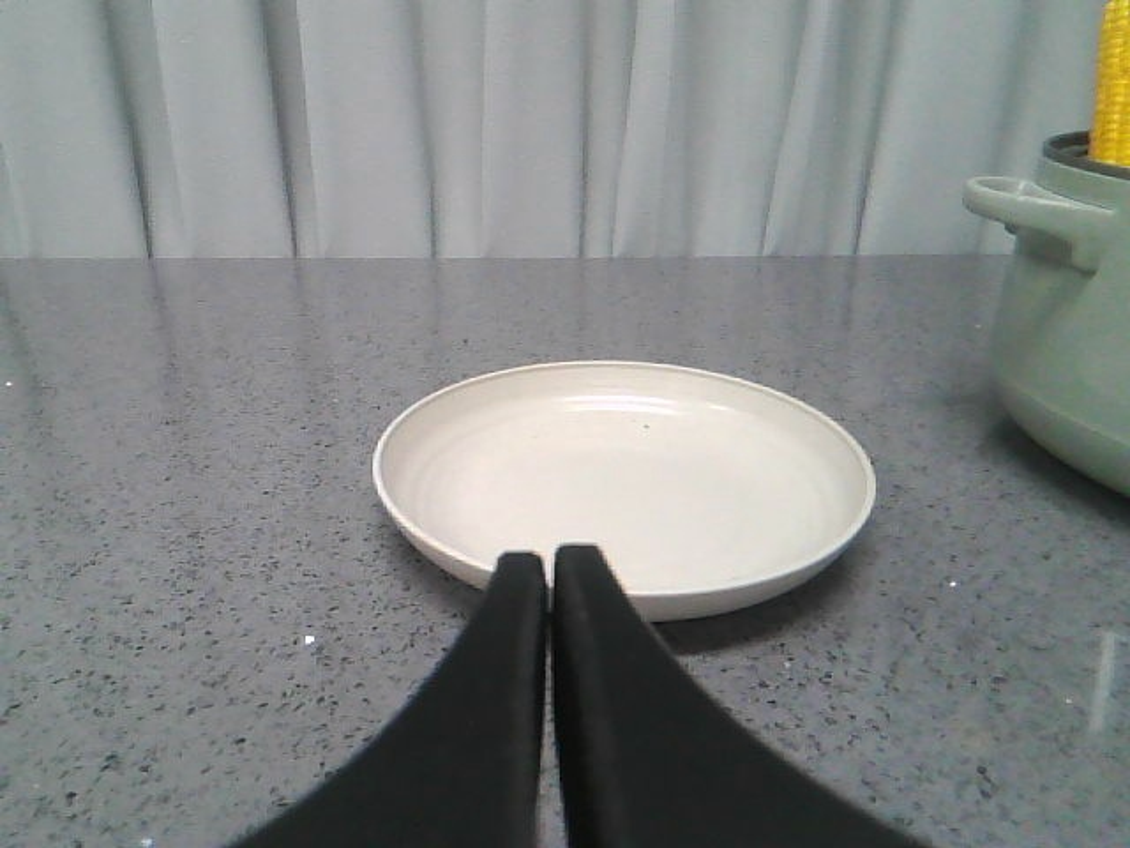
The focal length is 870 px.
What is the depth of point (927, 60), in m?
0.702
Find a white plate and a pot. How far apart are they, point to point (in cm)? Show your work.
White plate: at (715, 490), depth ≈ 36.6 cm
Pot: at (1062, 334), depth ≈ 35.7 cm
Offset across the image ≈ 15.3 cm
Depth offset = 36.6 - 35.7 = 0.9 cm
Total distance = √(offset across the image² + depth offset²) = √(15.3² + 0.9²) = 15.3 cm
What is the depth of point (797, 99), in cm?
70.8
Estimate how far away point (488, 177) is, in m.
0.731
